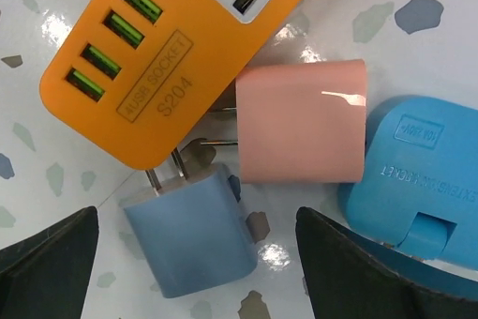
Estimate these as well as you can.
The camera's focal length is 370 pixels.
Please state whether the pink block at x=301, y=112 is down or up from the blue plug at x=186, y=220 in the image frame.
up
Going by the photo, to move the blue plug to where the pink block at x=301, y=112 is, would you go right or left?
right
